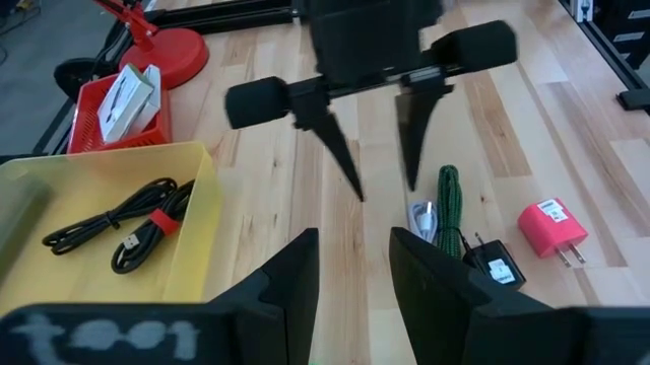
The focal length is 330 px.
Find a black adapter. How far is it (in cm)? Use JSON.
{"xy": [489, 258], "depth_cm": 26.9}
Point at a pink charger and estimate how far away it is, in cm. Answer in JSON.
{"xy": [551, 228], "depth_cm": 27.3}
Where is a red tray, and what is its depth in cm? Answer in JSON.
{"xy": [86, 141], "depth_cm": 40.3}
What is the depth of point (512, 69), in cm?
43.7
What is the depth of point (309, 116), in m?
0.217
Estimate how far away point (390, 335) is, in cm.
27.5
